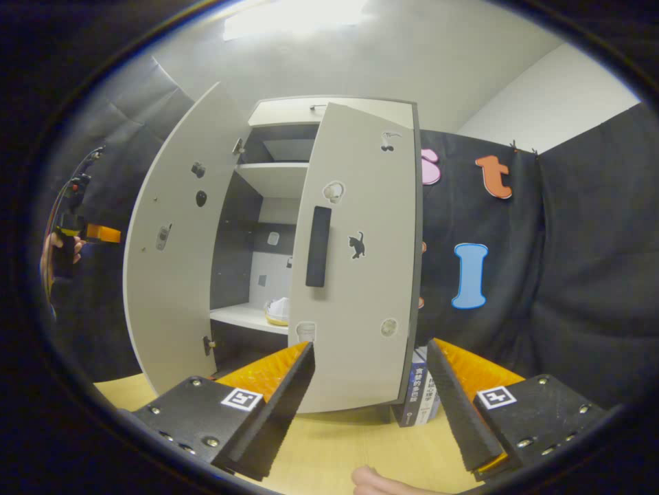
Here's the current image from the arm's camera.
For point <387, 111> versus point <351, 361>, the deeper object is point <387, 111>.
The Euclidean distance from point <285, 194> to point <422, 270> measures 628 millimeters.
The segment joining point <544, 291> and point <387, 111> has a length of 1106 millimeters.
